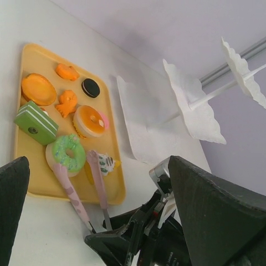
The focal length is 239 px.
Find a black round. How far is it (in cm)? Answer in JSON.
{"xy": [90, 87], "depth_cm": 53.8}
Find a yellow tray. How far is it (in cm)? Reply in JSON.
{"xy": [41, 174], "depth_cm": 36.0}
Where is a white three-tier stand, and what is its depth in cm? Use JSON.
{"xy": [198, 110], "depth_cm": 58.1}
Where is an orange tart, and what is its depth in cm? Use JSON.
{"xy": [38, 88], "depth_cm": 40.6}
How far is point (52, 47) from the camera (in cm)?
52.8
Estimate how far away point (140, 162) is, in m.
0.556
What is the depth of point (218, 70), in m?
0.929
